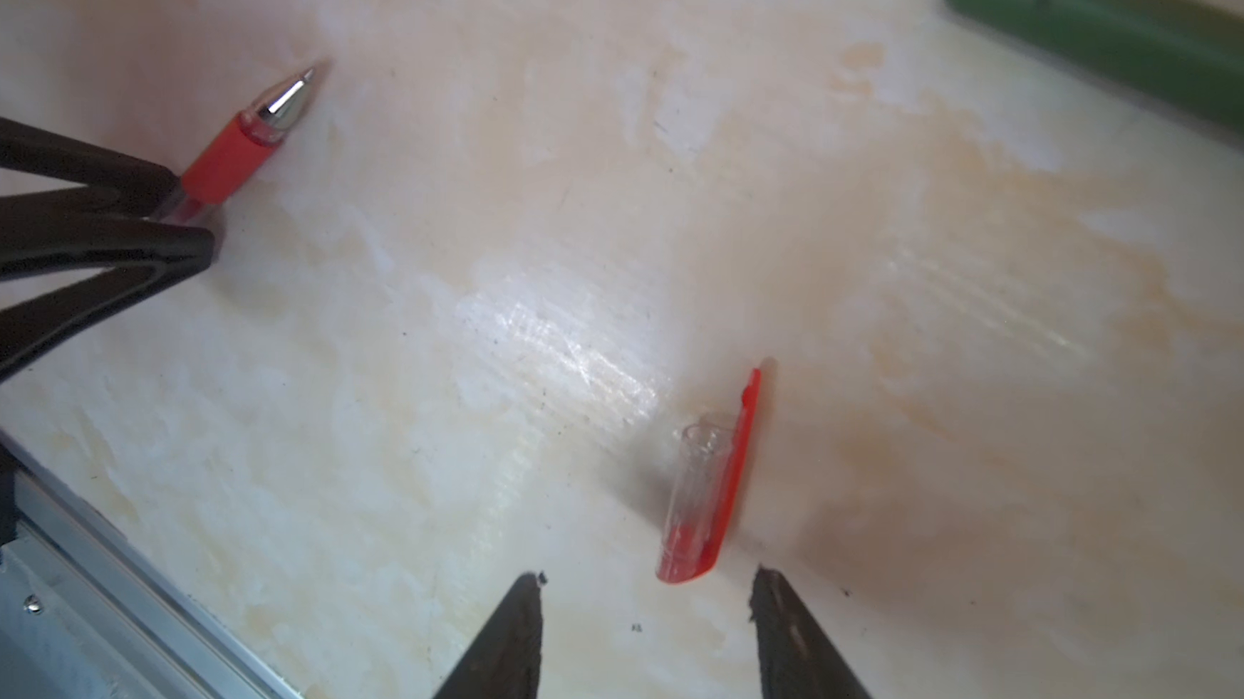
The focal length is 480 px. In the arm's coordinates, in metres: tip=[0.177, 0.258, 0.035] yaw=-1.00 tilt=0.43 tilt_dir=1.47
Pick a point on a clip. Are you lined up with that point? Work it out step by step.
Clip: pixel (702, 496)
Where the gripper would land: (668, 537)
Error right in the picture ≈ 0.007 m
Error up in the picture ≈ 0.010 m
Picture right, in the arm's axes = (cos(yaw), sin(yaw)) = (cos(-1.00), sin(-1.00)) = (0.540, -0.841)
Picture up, in the arm's axes = (-sin(yaw), cos(yaw)) = (0.841, 0.540)
Move = error right * picture right + error up * picture up = 0.007 * (0.540, -0.841) + 0.010 * (0.841, 0.540) = (0.012, 0.000) m
Goal = tip + move = (0.177, 0.258) + (0.012, 0.000) = (0.189, 0.258) m
Distance to move = sqrt(0.012^2 + 0.000^2) = 0.012 m
Lined up (within 0.02 m)? 0.012 < 0.02, so yes
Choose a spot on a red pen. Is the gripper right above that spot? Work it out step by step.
Red pen: pixel (229, 152)
Where the gripper would land: (668, 537)
Error right in the picture ≈ -0.121 m
Error up in the picture ≈ 0.085 m
Picture right, in the arm's axes = (cos(yaw), sin(yaw)) = (cos(-1.00), sin(-1.00)) = (0.540, -0.841)
Picture up, in the arm's axes = (-sin(yaw), cos(yaw)) = (0.841, 0.540)
Move = error right * picture right + error up * picture up = -0.121 * (0.540, -0.841) + 0.085 * (0.841, 0.540) = (0.006, 0.148) m
Goal = tip + move = (0.177, 0.258) + (0.006, 0.148) = (0.183, 0.406) m
Distance to move = sqrt(0.006^2 + 0.148^2) = 0.148 m
Lined up (within 0.02 m)? 0.148 >= 0.02, so no
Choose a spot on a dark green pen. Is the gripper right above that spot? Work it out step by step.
Dark green pen: pixel (1141, 44)
Where the gripper would land: (668, 537)
Error right in the picture ≈ 0.070 m
Error up in the picture ≈ 0.091 m
Picture right, in the arm's axes = (cos(yaw), sin(yaw)) = (cos(-1.00), sin(-1.00)) = (0.540, -0.841)
Picture up, in the arm's axes = (-sin(yaw), cos(yaw)) = (0.841, 0.540)
Move = error right * picture right + error up * picture up = 0.070 * (0.540, -0.841) + 0.091 * (0.841, 0.540) = (0.114, -0.010) m
Goal = tip + move = (0.177, 0.258) + (0.114, -0.010) = (0.291, 0.248) m
Distance to move = sqrt(0.114^2 + (-0.010)^2) = 0.114 m
Lined up (within 0.02 m)? 0.114 >= 0.02, so no
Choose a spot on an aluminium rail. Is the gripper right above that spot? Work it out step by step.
Aluminium rail: pixel (177, 629)
Where the gripper would land: (668, 537)
Error right in the picture ≈ -0.219 m
Error up in the picture ≈ -0.093 m
Picture right, in the arm's axes = (cos(yaw), sin(yaw)) = (cos(-1.00), sin(-1.00)) = (0.540, -0.841)
Picture up, in the arm's axes = (-sin(yaw), cos(yaw)) = (0.841, 0.540)
Move = error right * picture right + error up * picture up = -0.219 * (0.540, -0.841) + (-0.093) * (0.841, 0.540) = (-0.196, 0.134) m
Goal = tip + move = (0.177, 0.258) + (-0.196, 0.134) = (-0.019, 0.392) m
Distance to move = sqrt((-0.196)^2 + 0.134^2) = 0.237 m
Lined up (within 0.02 m)? 0.237 >= 0.02, so no
